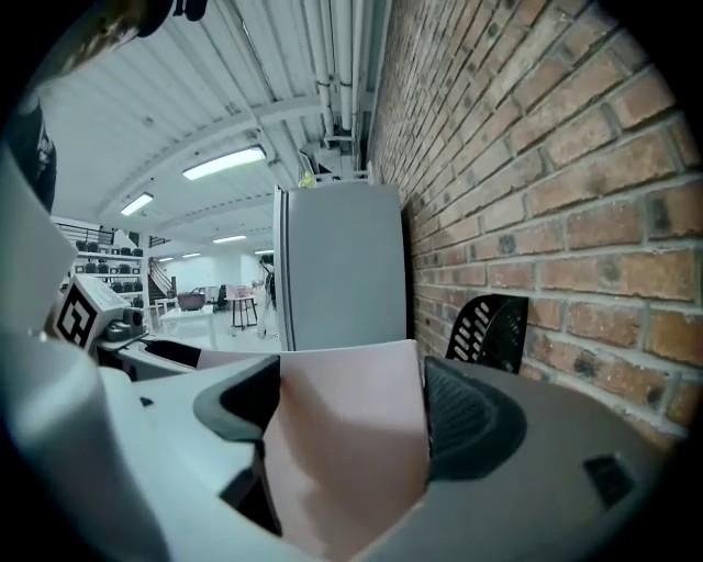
Query: Pixel 243,340 to pixel 426,202, how far?
(A) 43.7 inches
(B) 78.7 inches
(C) 141.8 inches
(D) 255.3 inches
Result: C
Query: Pixel 222,263 to pixel 470,201, how far?
(A) 208.7 inches
(B) 101.7 inches
Result: A
Query: Pixel 256,153 to pixel 356,389, how far?
(A) 139.8 inches
(B) 83.6 inches
Result: B
Query: Pick the farther one: pixel 363,258 or pixel 243,340.
(A) pixel 243,340
(B) pixel 363,258
Result: A
